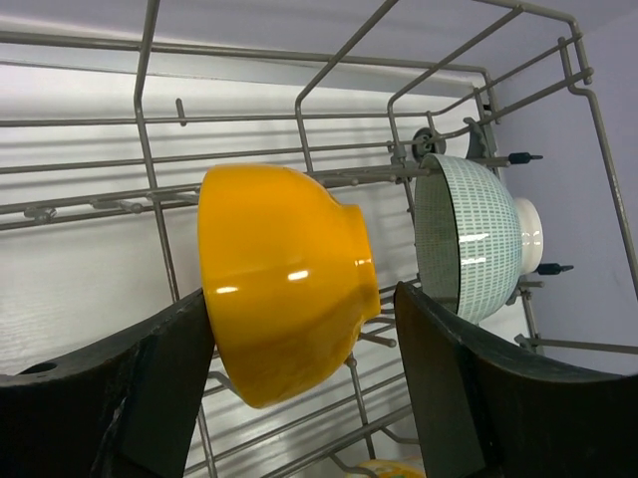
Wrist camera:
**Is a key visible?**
no

**Using depth, how far is the orange-yellow bowl at column 280, row 250 from the spot at column 476, row 461? Answer in centimetres. It may not be in the frame, in which case answer "None".**
roughly 9.2 centimeters

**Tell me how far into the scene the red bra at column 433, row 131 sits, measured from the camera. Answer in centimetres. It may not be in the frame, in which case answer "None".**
None

